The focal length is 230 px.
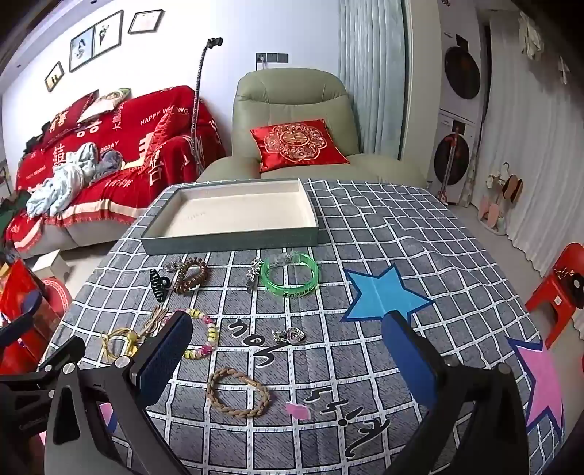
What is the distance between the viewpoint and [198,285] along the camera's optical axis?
284 millimetres

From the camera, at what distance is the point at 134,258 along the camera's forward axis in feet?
1.08

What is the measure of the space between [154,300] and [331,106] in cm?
141.0

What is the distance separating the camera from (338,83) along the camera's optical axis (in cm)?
116.0

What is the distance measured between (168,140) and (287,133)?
59.8cm

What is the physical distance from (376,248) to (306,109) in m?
1.19

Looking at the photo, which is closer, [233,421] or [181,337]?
[181,337]

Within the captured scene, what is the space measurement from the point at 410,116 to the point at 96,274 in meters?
1.50

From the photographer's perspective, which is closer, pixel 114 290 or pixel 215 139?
pixel 114 290

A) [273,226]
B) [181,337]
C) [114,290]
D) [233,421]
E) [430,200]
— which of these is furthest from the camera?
[430,200]

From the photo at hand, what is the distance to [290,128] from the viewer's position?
104.6cm

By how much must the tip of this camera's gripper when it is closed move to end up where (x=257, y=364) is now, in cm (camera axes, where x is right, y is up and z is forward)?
(-2.9, -7.6, 7.0)

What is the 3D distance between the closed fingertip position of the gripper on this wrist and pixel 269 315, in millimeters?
126

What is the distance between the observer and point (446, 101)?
3.709 feet

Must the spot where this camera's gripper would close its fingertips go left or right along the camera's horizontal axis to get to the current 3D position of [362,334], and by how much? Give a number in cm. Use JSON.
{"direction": "right", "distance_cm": 8.3}

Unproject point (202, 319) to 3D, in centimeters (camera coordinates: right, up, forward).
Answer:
(-9.7, -8.1, 23.9)

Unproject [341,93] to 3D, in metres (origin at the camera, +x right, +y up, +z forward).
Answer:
(0.366, 1.021, 1.182)

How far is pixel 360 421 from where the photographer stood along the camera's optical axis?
0.15 metres

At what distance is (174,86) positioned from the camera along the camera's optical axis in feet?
3.86

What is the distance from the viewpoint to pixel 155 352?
0.226 feet

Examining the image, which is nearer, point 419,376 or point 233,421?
point 419,376

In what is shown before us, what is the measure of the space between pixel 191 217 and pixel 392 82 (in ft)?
4.09

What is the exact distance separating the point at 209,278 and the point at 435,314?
306mm

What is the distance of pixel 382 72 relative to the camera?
0.88 metres

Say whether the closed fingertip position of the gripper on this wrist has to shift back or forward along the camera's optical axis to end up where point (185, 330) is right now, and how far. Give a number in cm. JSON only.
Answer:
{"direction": "back", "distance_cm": 3.5}

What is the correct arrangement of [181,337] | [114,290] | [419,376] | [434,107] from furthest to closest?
[434,107] > [114,290] > [181,337] > [419,376]

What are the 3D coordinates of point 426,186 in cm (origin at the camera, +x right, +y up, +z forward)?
(61.4, 27.5, 81.9)
